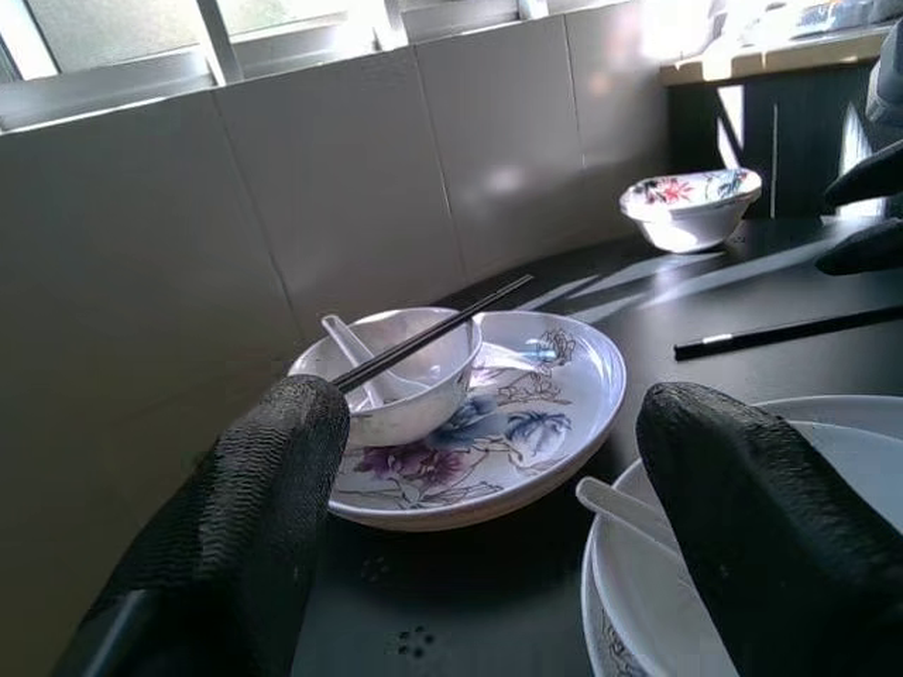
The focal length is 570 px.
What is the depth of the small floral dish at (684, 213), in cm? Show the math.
True span ≈ 10.5 cm
Edges: (633, 219), (746, 206)
Span in pixels = sqrt((746 - 633)^2 + (219 - 206)^2) = 114 px
Depth = focal length * true span / span in pixels = 570 * 10.5 / 114 = 52.5 cm
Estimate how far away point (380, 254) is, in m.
0.58
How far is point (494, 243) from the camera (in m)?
0.65
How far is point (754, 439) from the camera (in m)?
0.07
